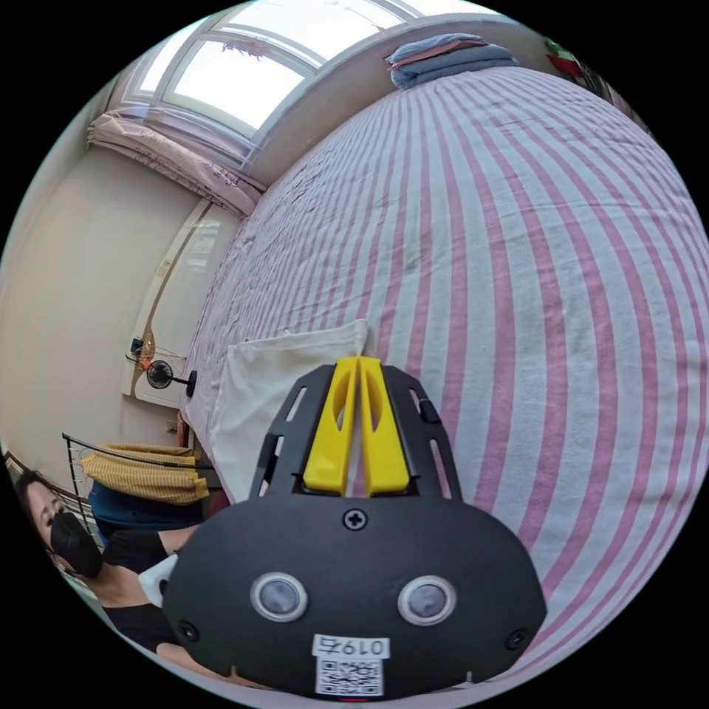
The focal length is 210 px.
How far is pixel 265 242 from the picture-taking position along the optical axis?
0.827m

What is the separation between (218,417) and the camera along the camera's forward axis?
22.42 inches

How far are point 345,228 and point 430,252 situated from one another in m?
0.232

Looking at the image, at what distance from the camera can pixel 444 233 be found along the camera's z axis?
0.203m

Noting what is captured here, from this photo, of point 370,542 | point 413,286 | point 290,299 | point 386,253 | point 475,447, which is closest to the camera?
point 370,542

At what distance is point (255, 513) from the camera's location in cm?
4.4

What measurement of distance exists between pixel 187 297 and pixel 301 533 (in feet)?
7.433

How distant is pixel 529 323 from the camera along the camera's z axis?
0.419 ft

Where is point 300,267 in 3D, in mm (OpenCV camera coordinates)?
(-130, -211, 445)

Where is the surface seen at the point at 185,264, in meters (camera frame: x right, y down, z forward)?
(-1.672, -0.927, 1.488)

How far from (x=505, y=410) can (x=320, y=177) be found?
896 millimetres

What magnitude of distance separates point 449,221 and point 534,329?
0.537 feet

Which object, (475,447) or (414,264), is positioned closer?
(475,447)

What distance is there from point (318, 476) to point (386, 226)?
12.94 inches

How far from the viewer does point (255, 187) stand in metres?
1.629

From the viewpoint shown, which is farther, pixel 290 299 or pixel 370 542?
pixel 290 299

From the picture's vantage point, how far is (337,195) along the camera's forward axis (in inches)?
17.51

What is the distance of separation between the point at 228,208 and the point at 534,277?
106.40 inches

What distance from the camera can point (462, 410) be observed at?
0.151 m

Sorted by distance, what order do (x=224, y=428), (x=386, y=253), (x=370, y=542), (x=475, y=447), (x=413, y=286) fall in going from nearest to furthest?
(x=370, y=542) → (x=475, y=447) → (x=413, y=286) → (x=386, y=253) → (x=224, y=428)

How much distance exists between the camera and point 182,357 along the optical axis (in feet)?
4.935

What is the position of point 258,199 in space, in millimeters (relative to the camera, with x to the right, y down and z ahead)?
(-1051, -1719, 1692)
